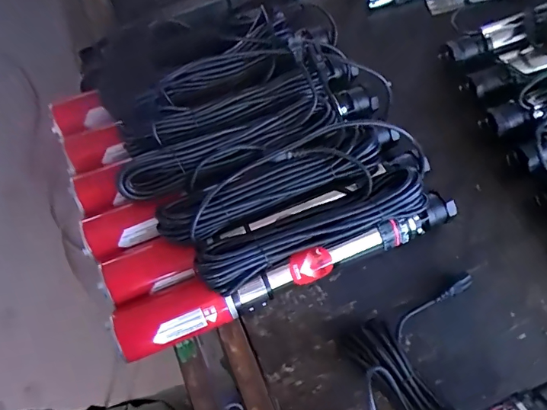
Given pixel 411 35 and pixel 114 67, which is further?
pixel 411 35

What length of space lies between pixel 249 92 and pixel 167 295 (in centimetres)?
34.4

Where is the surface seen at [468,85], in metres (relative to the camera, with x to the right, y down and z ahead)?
(0.350, -0.213, 0.757)

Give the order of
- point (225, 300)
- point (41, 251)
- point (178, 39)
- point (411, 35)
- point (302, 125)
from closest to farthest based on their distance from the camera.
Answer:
point (225, 300) → point (302, 125) → point (178, 39) → point (411, 35) → point (41, 251)

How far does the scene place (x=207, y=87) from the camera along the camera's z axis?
0.699 meters

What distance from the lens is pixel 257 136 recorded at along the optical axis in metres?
0.644

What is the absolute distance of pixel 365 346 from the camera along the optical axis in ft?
1.969

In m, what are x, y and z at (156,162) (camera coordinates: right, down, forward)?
(-0.167, -0.060, 0.605)

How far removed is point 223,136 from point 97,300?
124.0cm

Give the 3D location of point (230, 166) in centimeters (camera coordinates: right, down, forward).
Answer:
(-6.5, -5.8, 63.6)

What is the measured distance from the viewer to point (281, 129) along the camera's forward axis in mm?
652

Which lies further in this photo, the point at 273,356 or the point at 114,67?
the point at 114,67

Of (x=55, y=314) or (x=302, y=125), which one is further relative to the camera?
(x=55, y=314)

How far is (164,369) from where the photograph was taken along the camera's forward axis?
1758 millimetres

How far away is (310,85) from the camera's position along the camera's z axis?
680mm

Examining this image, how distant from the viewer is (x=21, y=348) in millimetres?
1733

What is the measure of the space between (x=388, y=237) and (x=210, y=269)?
26.7 centimetres

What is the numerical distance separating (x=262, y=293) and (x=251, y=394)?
14.1 cm

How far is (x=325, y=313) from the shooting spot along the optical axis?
63.8 centimetres

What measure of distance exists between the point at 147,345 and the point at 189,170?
25.1 centimetres

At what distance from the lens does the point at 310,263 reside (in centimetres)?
60.2

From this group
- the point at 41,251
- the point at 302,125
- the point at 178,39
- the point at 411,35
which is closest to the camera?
the point at 302,125

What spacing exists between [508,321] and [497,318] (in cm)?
1.5
